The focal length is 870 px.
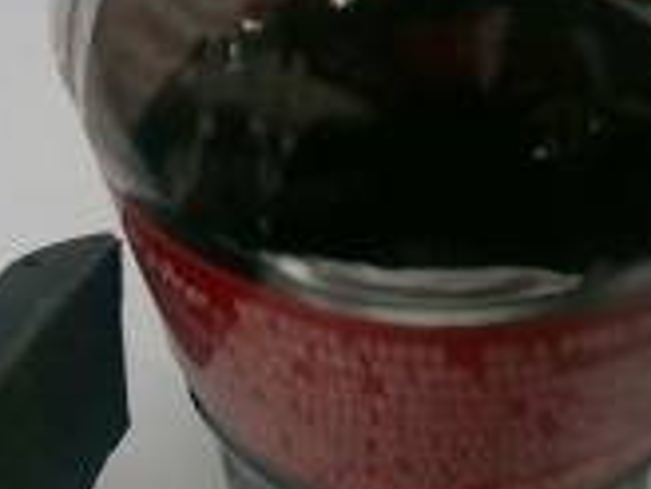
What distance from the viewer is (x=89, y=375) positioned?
8.3 cm

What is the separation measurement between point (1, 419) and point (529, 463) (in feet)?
0.136

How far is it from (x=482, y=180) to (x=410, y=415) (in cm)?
1.8

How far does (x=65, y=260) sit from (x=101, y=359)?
11 millimetres

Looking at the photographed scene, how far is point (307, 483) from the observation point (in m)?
0.074

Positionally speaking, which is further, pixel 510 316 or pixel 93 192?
pixel 93 192

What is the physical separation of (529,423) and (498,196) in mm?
17

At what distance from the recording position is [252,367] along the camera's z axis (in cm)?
6.7

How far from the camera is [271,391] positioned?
67mm

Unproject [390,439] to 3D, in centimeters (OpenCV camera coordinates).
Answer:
(0.5, 1.5, 6.5)

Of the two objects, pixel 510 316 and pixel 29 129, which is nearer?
pixel 510 316

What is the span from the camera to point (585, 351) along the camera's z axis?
0.202 ft

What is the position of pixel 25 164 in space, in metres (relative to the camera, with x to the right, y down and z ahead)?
(-0.070, -0.019, 0.204)

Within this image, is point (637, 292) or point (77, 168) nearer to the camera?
point (637, 292)

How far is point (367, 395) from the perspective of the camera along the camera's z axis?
0.063 m

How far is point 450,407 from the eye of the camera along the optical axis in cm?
6.3

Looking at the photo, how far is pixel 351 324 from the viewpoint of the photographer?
0.059m
